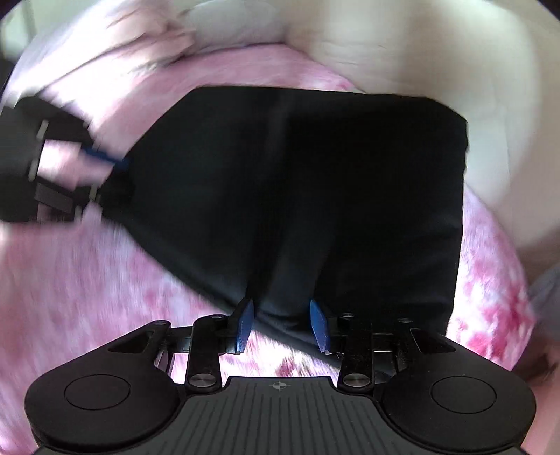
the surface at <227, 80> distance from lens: 401 mm
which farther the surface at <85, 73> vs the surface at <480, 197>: the surface at <85, 73>
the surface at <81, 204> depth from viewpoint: 187 mm
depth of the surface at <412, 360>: 61 mm
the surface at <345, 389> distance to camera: 56 mm
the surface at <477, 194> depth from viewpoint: 242 mm
